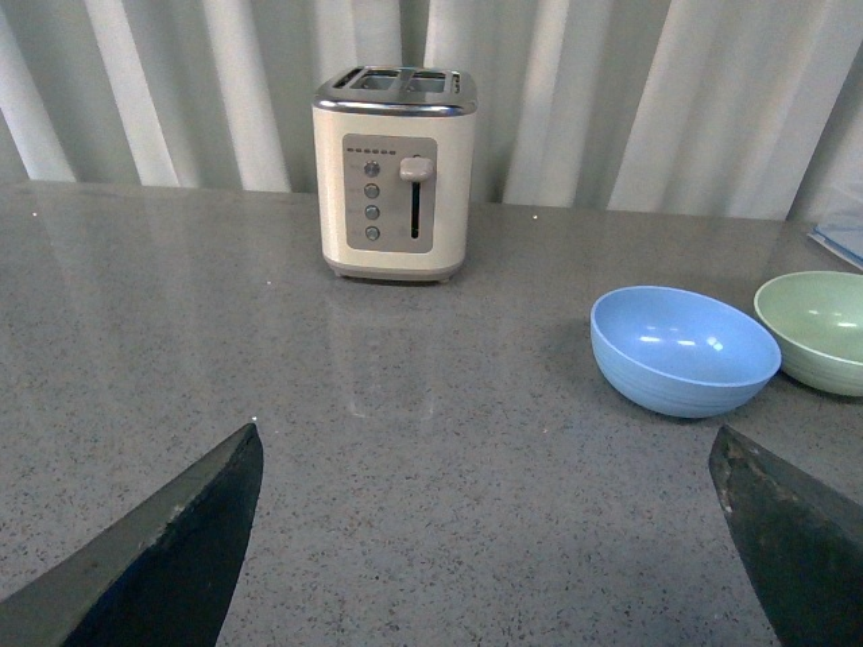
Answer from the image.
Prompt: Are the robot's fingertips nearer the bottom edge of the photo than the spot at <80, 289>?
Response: Yes.

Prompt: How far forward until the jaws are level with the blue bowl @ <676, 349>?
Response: About 30.9 centimetres, forward only.

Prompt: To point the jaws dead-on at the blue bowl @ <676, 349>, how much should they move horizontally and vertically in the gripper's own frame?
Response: It's 20.0 centimetres to the right and 17.2 centimetres down in the gripper's frame.

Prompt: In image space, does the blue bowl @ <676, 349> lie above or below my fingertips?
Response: In the photo, the blue bowl @ <676, 349> is above the fingertips.

